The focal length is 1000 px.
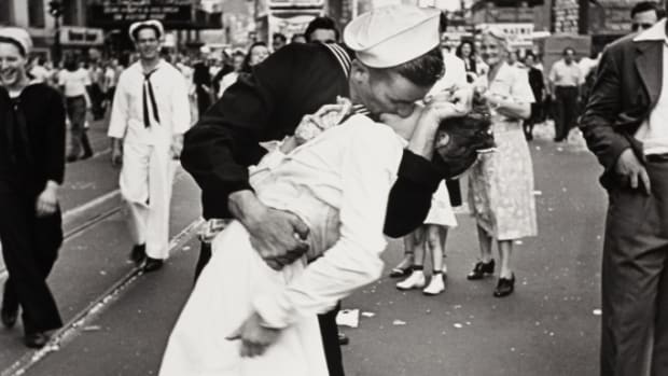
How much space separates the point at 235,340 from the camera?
2393 millimetres

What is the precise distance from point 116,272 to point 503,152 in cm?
339

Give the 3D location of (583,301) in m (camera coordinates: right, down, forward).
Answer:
(1.84, 0.84, 7.39)

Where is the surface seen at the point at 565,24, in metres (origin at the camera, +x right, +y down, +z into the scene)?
(9.38, -6.65, 40.59)

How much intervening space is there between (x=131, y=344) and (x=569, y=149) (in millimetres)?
15746

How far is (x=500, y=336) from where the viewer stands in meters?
6.41

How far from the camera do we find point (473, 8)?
59.2 metres

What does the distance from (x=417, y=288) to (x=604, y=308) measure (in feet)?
10.8

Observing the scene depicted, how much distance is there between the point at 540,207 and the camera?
12211mm

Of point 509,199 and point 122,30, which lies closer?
point 509,199

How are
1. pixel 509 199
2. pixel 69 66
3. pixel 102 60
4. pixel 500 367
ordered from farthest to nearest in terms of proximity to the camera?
pixel 102 60
pixel 69 66
pixel 509 199
pixel 500 367

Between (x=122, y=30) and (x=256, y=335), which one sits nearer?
(x=256, y=335)

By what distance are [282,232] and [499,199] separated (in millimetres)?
5609

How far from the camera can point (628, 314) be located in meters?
4.47

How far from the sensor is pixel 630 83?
4422mm

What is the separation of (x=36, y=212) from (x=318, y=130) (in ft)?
13.2

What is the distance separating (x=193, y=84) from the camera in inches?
1224

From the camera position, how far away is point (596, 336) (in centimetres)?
643

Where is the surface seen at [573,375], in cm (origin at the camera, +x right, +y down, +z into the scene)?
(135, 106, 563)

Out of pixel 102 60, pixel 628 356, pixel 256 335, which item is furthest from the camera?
pixel 102 60

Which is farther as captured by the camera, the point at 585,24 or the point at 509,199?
the point at 585,24

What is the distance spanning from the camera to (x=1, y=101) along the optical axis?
20.3 ft

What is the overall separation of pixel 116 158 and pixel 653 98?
6.67m
